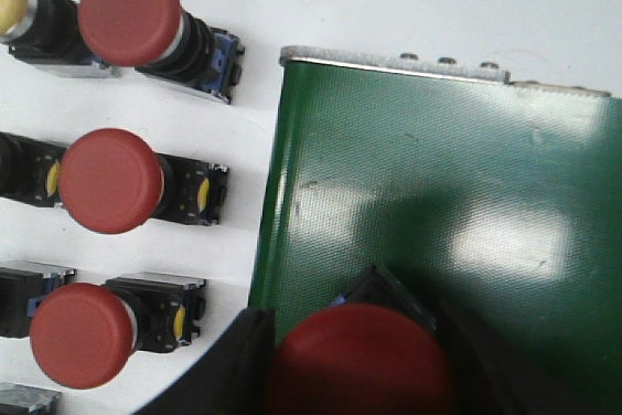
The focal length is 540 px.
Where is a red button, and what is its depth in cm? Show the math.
Position in the image: (82, 339)
Edges: (81, 284), (81, 387)
Apparent span = 387 - 284 = 103 px
Real span ≈ 3.7 cm
Depth = focal length * real span / apparent span = 540 * 3.7 / 103 = 19.4 cm
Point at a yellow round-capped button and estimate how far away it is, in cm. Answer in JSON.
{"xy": [11, 18], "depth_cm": 20.2}
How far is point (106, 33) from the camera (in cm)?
19.3
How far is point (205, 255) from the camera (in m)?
0.264
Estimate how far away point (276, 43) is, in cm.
26.1
